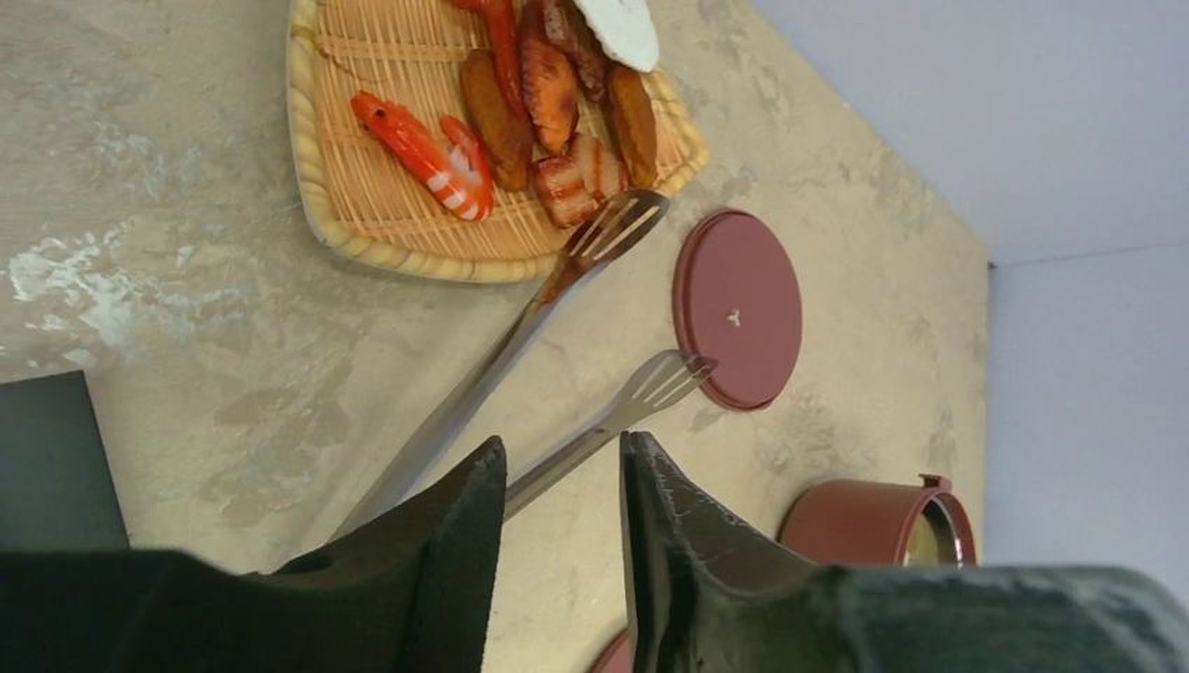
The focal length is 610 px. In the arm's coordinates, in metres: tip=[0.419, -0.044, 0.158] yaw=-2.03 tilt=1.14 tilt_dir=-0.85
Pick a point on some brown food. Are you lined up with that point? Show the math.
Brown food: at (501, 129)
Going straight down, the gripper lands at: (364, 434)
Gap right in the image ≈ 0.044 m
Gap up in the image ≈ 0.145 m
Image right, in the arm's axes = (cos(yaw), sin(yaw)) = (cos(-2.03), sin(-2.03)) = (-0.443, -0.896)
Image up, in the arm's axes = (-sin(yaw), cos(yaw)) = (0.896, -0.443)
Move = gap right * image right + gap up * image up = 0.044 * (-0.443, -0.896) + 0.145 * (0.896, -0.443) = (0.110, -0.104) m
Goal = tip + move = (0.419, -0.044) + (0.110, -0.104) = (0.529, -0.148) m
Distance to move = sqrt(0.110^2 + (-0.104)^2) = 0.151 m
Lined up (within 0.02 m)? 0.151 >= 0.02, so no
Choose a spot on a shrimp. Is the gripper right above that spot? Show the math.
Shrimp: at (452, 171)
Going straight down, the gripper lands at: (364, 434)
Gap right in the image ≈ 0.017 m
Gap up in the image ≈ 0.114 m
Image right, in the arm's axes = (cos(yaw), sin(yaw)) = (cos(-2.03), sin(-2.03)) = (-0.443, -0.896)
Image up, in the arm's axes = (-sin(yaw), cos(yaw)) = (0.896, -0.443)
Move = gap right * image right + gap up * image up = 0.017 * (-0.443, -0.896) + 0.114 * (0.896, -0.443) = (0.095, -0.066) m
Goal = tip + move = (0.419, -0.044) + (0.095, -0.066) = (0.514, -0.110) m
Distance to move = sqrt(0.095^2 + (-0.066)^2) = 0.116 m
Lined up (within 0.02 m)? 0.116 >= 0.02, so no
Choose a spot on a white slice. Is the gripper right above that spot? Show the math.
White slice: at (633, 31)
Going straight down, the gripper lands at: (364, 434)
Gap right in the image ≈ 0.099 m
Gap up in the image ≈ 0.204 m
Image right, in the arm's axes = (cos(yaw), sin(yaw)) = (cos(-2.03), sin(-2.03)) = (-0.443, -0.896)
Image up, in the arm's axes = (-sin(yaw), cos(yaw)) = (0.896, -0.443)
Move = gap right * image right + gap up * image up = 0.099 * (-0.443, -0.896) + 0.204 * (0.896, -0.443) = (0.139, -0.179) m
Goal = tip + move = (0.419, -0.044) + (0.139, -0.179) = (0.558, -0.223) m
Distance to move = sqrt(0.139^2 + (-0.179)^2) = 0.227 m
Lined up (within 0.02 m)? 0.227 >= 0.02, so no
